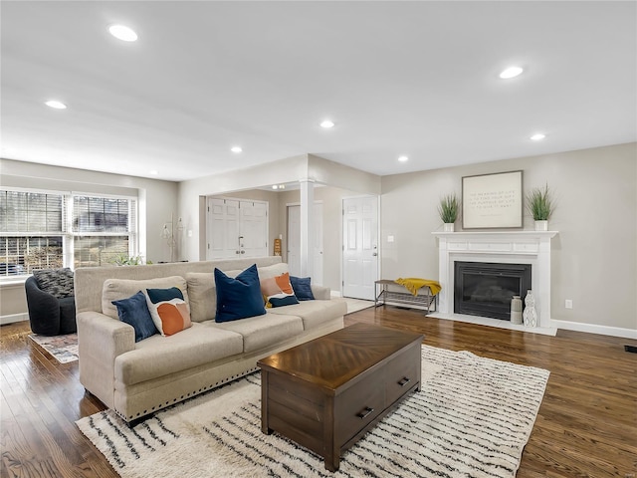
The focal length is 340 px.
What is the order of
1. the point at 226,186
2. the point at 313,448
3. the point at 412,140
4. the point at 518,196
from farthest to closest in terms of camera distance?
the point at 226,186 > the point at 518,196 > the point at 412,140 > the point at 313,448

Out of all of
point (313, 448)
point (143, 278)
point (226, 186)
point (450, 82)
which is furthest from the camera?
point (226, 186)

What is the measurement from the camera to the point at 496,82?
260cm

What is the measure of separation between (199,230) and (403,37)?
18.0 ft

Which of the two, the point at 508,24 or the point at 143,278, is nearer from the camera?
the point at 508,24

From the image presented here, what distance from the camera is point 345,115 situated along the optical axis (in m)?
3.27

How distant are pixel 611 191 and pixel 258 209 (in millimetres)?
6129

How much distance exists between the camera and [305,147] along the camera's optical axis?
14.6ft

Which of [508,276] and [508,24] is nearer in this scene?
[508,24]

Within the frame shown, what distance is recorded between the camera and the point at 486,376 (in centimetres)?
305

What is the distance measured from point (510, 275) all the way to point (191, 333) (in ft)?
14.8

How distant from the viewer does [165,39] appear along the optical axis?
2020mm

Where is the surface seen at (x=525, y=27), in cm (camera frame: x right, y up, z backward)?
(116, 119, -192)

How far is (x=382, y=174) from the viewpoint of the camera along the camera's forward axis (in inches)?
248

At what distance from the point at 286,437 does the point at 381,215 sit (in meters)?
4.87

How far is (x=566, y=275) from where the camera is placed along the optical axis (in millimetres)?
4633

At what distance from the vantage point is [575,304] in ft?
15.0

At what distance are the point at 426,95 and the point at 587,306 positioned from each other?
3.76 metres

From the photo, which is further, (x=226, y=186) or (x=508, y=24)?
(x=226, y=186)

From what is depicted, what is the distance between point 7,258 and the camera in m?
5.20

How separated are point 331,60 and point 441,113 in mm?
1430

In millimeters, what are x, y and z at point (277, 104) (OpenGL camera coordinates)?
(-364, 1189, -3014)

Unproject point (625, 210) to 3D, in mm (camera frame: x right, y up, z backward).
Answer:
(3826, 353, -4258)
